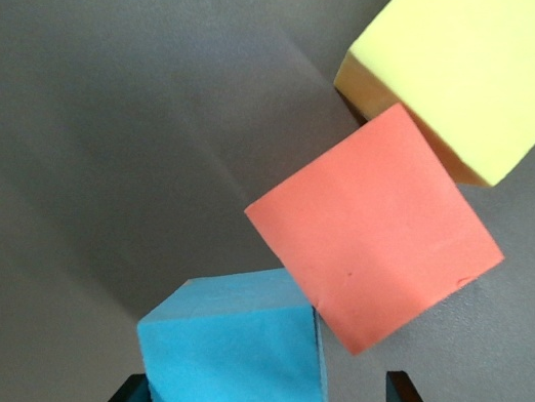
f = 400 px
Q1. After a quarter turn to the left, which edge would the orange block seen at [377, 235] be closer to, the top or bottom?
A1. Top

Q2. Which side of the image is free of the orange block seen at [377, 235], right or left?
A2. Left

